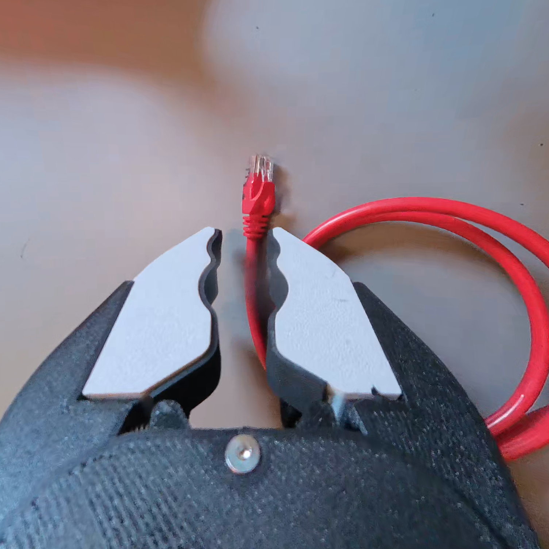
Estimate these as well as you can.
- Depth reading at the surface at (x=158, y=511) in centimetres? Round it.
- 4 cm
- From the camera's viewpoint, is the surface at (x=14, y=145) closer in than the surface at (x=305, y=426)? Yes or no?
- no
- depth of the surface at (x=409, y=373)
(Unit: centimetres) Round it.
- 7 cm
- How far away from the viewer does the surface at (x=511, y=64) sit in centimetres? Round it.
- 13 cm
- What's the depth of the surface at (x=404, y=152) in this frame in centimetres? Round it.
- 14 cm
